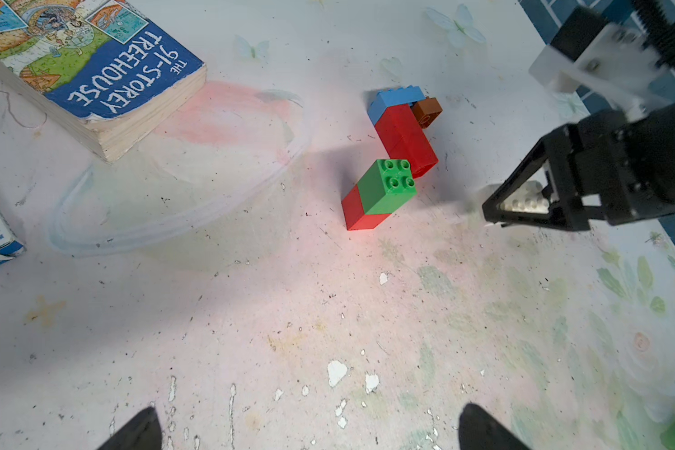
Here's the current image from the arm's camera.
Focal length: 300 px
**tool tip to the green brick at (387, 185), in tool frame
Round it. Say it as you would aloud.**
seven centimetres to the right / one centimetre up / eighteen centimetres forward

